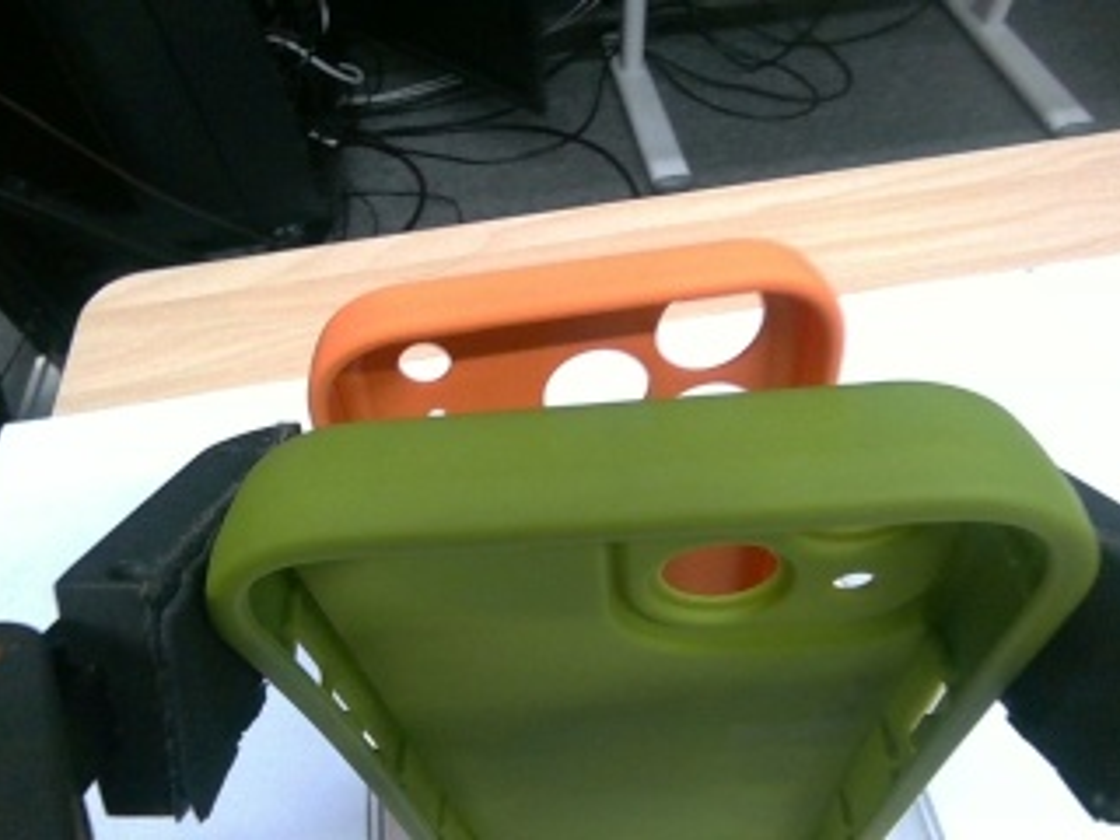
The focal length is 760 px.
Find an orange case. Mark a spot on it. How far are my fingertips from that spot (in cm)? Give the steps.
Where the fingertips would meet: pixel (607, 470), depth ≈ 11.4 cm
Orange case: pixel (519, 320), depth ≈ 9.8 cm
Ahead = object depth − fingertip depth = 9.8 − 11.4 = -1.6 cm
Right of the fingertips ≈ -1.3 cm
Down from the fingertips ≈ -2.0 cm
Straight-line distance = √(ahead² + right² + down²) = √((-1.6)² + (-1.3)² + (-2.0)²) = 2.9 cm
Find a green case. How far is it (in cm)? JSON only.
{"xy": [649, 621], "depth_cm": 8.5}
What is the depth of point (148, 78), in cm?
104.7
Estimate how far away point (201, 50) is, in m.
1.045
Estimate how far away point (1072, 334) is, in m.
0.281
